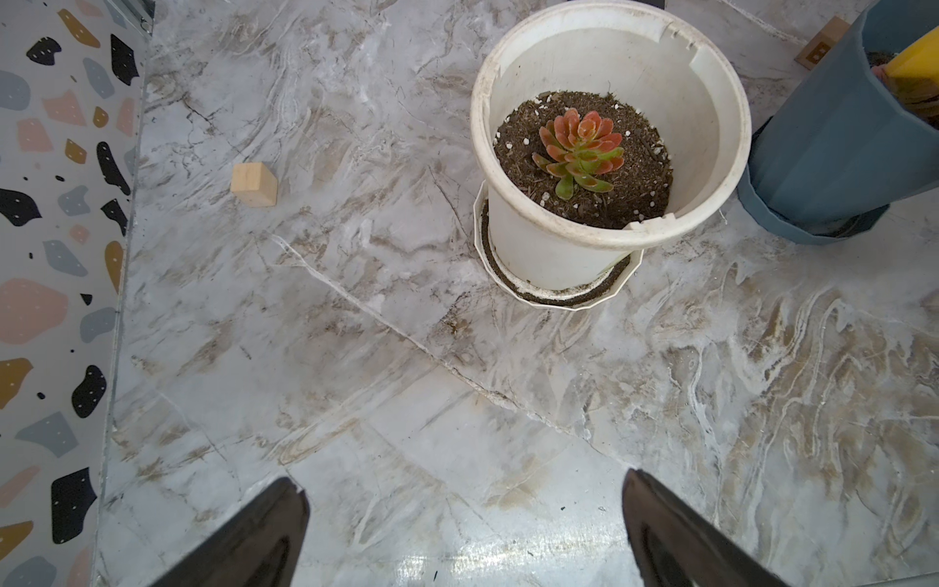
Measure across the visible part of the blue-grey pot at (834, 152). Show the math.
Physical size ≈ 17.3 cm
Edge pixels: (838, 43), (838, 240)
Size in pixels = 240 − 43 = 197 px
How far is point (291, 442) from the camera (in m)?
0.29
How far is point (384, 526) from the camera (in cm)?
27.7
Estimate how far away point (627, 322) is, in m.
0.31
